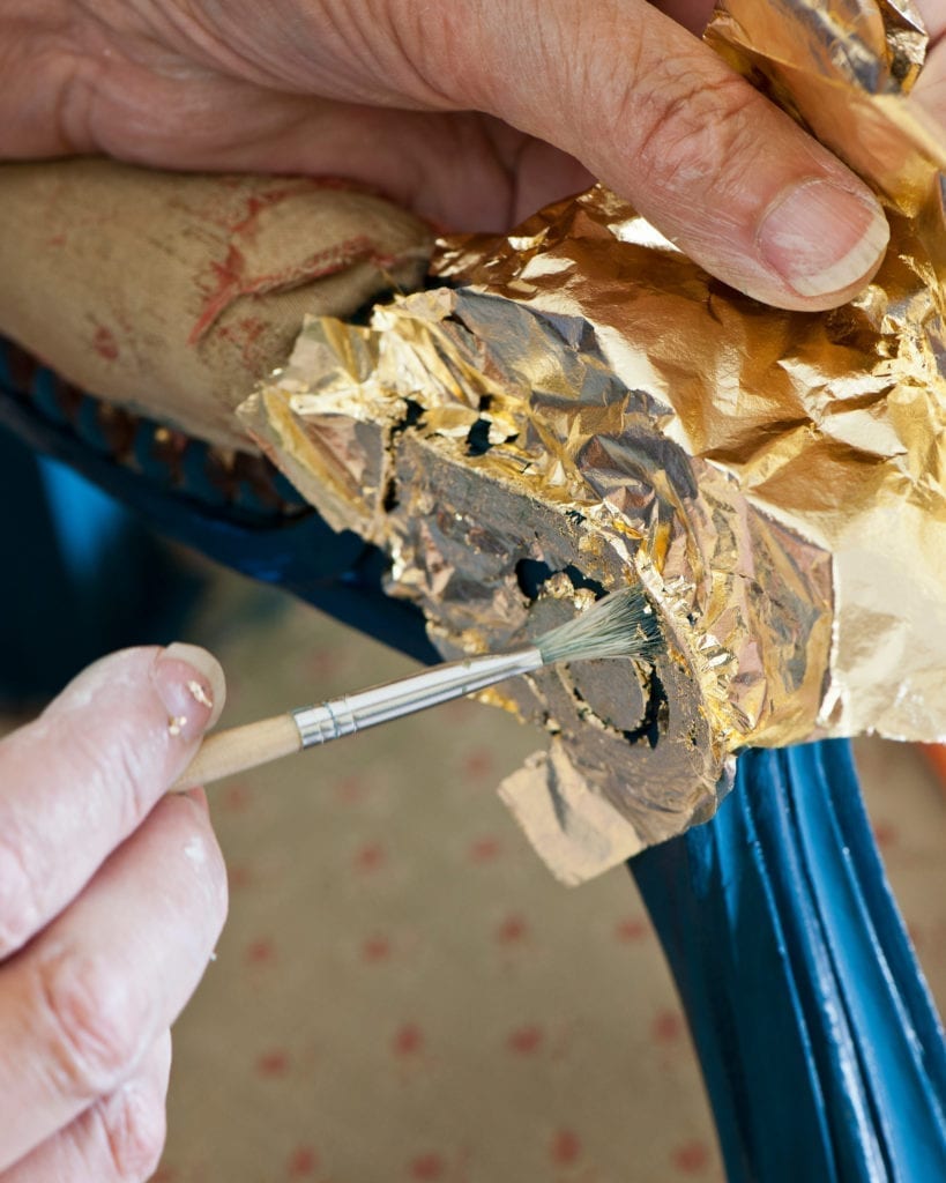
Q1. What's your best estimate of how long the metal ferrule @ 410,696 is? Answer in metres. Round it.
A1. 0.03m

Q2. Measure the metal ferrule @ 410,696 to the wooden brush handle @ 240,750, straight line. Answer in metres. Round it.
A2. 0.02m

